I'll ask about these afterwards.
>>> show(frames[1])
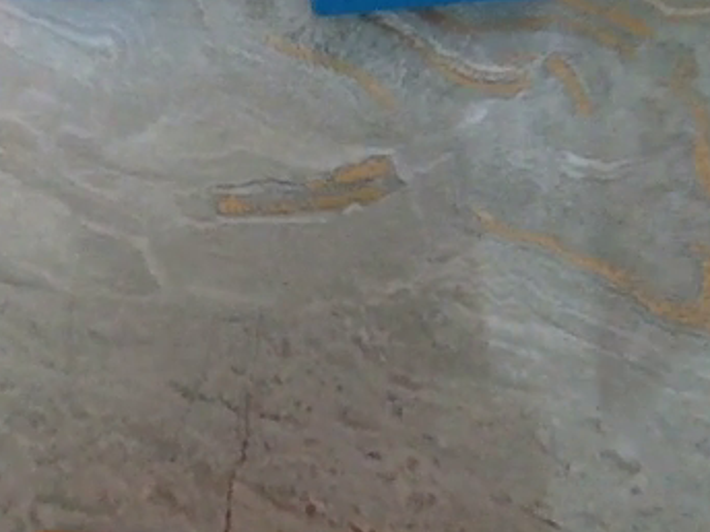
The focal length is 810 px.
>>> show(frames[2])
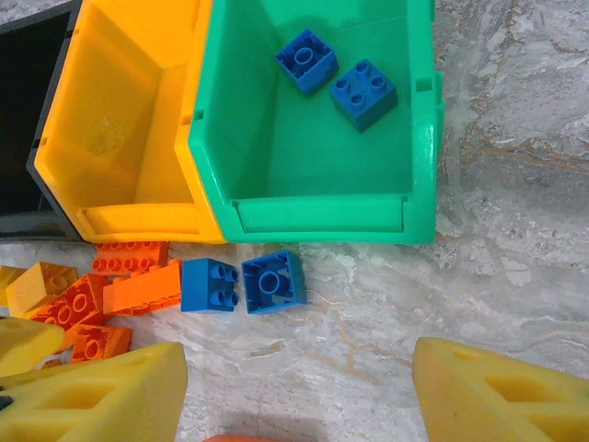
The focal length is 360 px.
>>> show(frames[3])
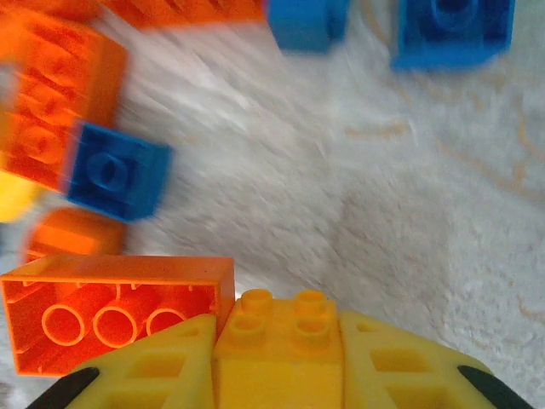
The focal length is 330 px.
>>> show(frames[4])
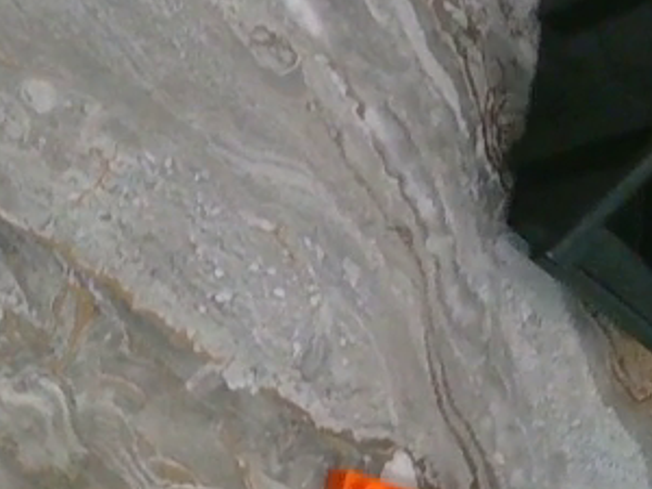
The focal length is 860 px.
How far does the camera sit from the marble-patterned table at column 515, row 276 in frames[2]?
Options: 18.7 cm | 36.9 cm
18.7 cm
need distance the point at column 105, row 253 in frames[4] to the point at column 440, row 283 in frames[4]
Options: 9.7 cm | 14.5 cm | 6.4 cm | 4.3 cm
14.5 cm
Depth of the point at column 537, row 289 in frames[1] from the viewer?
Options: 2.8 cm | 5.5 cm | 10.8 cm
10.8 cm
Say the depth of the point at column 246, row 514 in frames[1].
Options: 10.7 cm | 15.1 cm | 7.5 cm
10.7 cm
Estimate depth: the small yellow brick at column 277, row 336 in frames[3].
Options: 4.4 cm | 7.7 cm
7.7 cm
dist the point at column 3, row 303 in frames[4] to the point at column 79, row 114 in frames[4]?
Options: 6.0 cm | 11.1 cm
6.0 cm
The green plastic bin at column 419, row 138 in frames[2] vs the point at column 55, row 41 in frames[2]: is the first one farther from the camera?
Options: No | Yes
No
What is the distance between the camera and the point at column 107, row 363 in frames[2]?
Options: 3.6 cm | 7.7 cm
7.7 cm
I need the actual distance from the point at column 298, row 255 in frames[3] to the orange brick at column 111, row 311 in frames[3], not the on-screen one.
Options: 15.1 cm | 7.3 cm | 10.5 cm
7.3 cm
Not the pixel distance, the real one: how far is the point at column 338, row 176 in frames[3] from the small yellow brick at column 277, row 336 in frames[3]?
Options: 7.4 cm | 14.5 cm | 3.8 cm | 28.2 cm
7.4 cm
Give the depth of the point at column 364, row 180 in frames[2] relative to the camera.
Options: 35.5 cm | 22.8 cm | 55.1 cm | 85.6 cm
22.8 cm
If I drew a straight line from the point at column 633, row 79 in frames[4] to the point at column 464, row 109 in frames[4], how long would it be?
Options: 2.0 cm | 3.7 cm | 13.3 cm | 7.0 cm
7.0 cm
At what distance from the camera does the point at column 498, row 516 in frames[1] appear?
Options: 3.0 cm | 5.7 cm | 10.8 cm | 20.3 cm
10.8 cm
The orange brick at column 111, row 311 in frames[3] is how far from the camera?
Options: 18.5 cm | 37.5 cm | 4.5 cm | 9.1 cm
9.1 cm
